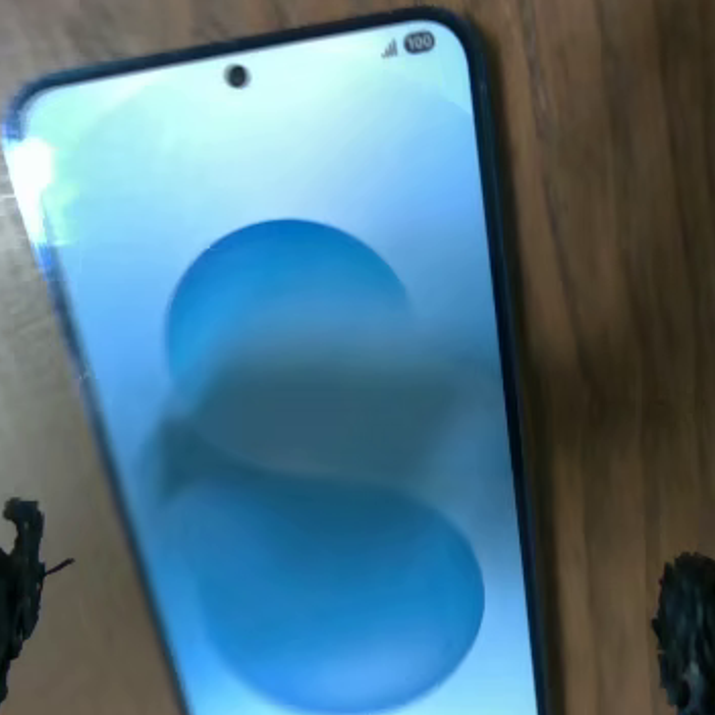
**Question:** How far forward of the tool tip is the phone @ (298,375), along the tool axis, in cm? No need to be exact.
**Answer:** 3 centimetres

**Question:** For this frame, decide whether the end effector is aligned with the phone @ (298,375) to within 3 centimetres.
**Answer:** Yep

